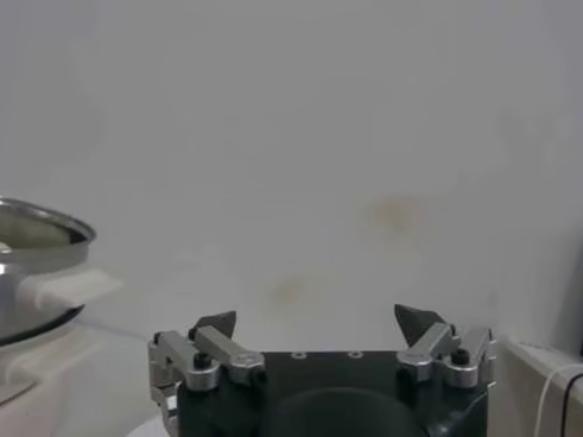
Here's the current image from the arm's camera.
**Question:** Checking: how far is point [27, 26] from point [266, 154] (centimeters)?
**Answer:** Around 45.9 cm, point to point.

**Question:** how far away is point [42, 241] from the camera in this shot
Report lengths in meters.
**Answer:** Approximately 0.435 m.

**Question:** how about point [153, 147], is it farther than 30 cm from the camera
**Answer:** Yes.

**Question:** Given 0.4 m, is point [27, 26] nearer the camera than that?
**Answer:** No.

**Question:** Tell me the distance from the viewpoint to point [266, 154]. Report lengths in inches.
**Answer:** Estimated at 26.9 in.

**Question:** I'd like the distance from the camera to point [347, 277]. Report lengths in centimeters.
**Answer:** Looks like 69.4 cm.

